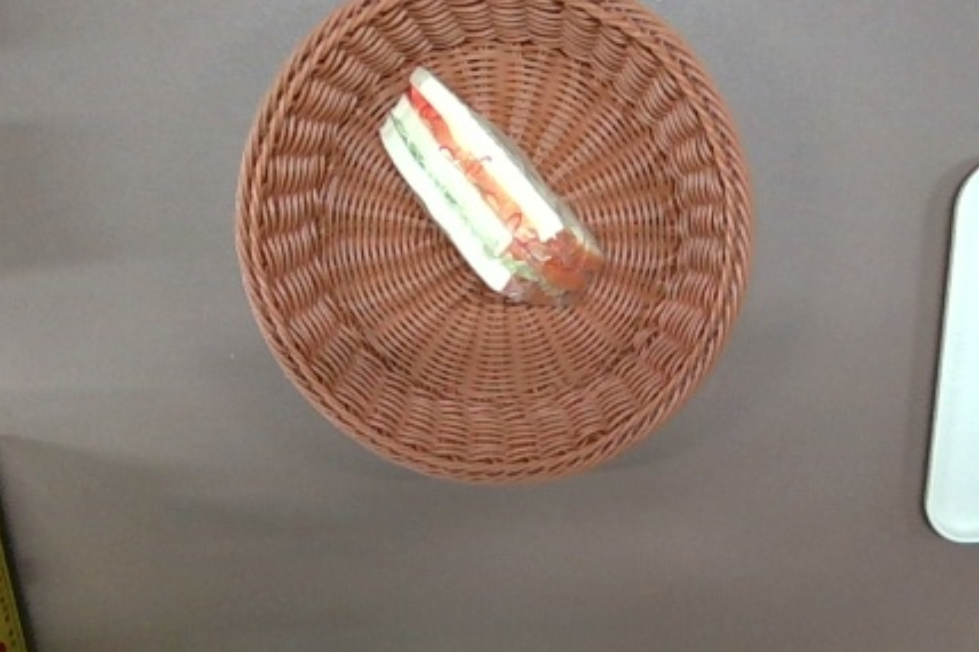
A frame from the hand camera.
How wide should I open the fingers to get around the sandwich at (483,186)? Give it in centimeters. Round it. 5 cm
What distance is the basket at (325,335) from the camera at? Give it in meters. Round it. 0.55 m
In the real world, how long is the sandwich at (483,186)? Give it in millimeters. 139 mm
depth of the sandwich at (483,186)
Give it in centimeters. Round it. 45 cm
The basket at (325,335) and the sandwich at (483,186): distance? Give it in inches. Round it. 6 in
